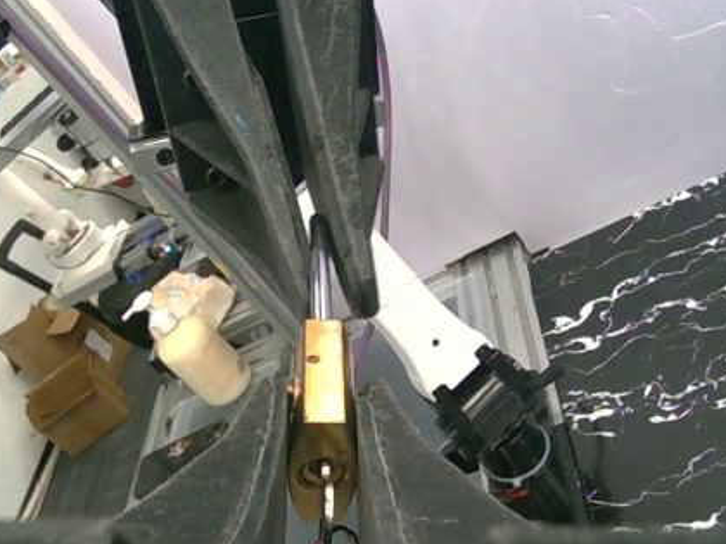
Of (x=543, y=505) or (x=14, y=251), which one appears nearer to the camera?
(x=543, y=505)

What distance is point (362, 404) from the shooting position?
0.403ft

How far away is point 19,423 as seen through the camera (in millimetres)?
2613

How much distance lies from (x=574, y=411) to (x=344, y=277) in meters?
0.584

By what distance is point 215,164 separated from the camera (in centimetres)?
19.5

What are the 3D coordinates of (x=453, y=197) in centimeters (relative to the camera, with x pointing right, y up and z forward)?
(10.7, 8.8, 90.1)

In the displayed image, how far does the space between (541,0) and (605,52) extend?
0.291ft

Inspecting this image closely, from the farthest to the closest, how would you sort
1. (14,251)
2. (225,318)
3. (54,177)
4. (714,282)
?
1. (14,251)
2. (54,177)
3. (225,318)
4. (714,282)

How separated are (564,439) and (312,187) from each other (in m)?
0.571

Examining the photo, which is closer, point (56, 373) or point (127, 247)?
point (127, 247)

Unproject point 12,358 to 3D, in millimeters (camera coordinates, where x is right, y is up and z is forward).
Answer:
(-1269, -313, 2654)

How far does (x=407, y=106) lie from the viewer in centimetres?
82.5

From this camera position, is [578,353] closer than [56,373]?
Yes

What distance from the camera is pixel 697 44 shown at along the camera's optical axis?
772 millimetres

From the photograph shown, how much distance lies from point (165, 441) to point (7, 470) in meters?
1.792

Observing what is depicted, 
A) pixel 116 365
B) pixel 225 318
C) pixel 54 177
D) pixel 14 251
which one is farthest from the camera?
pixel 116 365

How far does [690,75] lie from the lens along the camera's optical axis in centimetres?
79.2

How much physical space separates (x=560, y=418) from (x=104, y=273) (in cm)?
99.3

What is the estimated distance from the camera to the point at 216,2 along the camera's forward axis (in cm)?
17.5

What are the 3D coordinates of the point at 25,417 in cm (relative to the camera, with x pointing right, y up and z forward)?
(-122.2, -52.5, 264.2)

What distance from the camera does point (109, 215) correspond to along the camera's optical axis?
5.177 ft

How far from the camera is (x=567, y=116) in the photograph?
32.48 inches

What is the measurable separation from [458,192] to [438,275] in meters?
0.123
